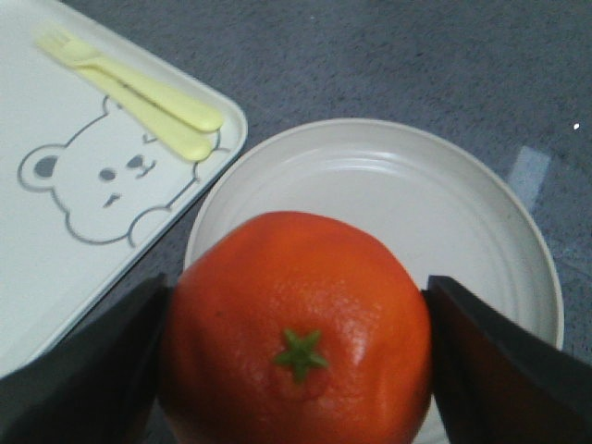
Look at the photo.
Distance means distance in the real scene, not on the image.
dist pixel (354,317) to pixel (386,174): 21.1 centimeters.
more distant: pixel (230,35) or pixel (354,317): Pixel (230,35).
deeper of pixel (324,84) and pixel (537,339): Pixel (324,84).
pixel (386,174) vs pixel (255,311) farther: Pixel (386,174).
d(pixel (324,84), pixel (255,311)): 28.2 centimeters.
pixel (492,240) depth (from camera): 27.1 centimeters.
